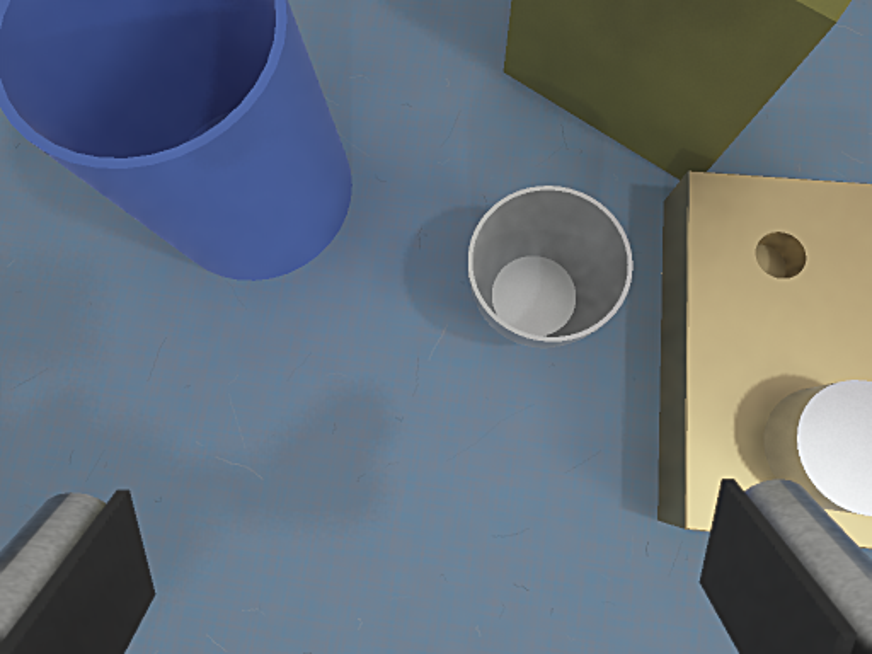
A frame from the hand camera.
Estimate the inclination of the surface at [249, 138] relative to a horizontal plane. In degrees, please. 90
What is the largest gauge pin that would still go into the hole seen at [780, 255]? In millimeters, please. 18
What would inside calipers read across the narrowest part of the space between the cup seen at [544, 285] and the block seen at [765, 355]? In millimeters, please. 26
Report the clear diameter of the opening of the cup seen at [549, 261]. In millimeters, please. 53
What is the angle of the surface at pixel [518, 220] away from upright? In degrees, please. 10
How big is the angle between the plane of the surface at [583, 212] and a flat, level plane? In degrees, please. 86
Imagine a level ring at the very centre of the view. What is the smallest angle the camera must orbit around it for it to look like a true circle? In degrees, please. 13
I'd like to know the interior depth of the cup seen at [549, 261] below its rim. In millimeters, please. 44
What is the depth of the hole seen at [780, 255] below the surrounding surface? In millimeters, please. 13
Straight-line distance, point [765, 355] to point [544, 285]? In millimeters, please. 86
